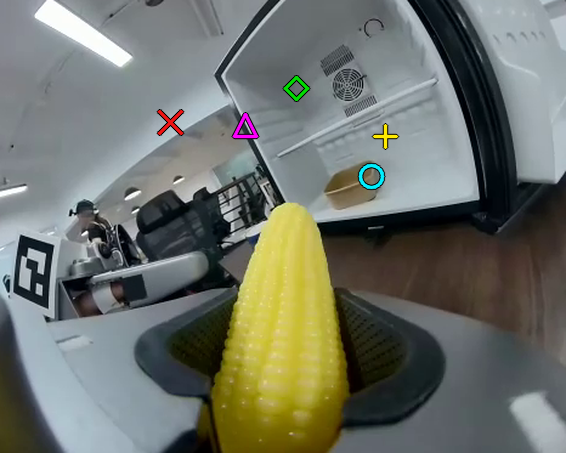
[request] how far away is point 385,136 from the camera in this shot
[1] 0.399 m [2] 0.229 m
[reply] [1] 0.399 m
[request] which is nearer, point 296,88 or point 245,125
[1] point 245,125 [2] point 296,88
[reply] [1] point 245,125
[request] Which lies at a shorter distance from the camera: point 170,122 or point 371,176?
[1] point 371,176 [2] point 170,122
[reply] [1] point 371,176
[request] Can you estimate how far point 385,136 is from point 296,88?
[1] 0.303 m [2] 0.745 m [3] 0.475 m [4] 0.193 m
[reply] [1] 0.303 m
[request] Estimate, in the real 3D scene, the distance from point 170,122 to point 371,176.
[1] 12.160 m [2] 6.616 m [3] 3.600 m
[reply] [3] 3.600 m
